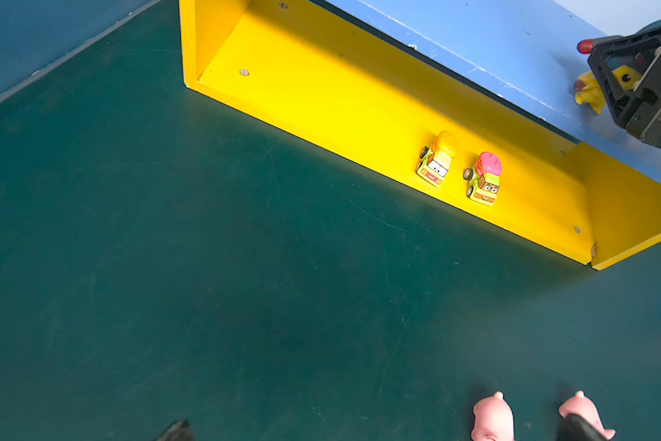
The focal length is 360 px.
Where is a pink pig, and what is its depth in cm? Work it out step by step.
Location: (494, 418)
Edge pixels: (472, 439), (513, 423)
Size in the image = sqrt((513 - 472)^2 + (439 - 423)^2) = 44 px
Real size ≈ 3.3 cm
Depth = focal length * real size / size in the image = 360 * 3.3 / 44 = 27.0 cm
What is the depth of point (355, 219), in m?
0.338
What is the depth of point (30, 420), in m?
0.200
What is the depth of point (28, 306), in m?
0.222
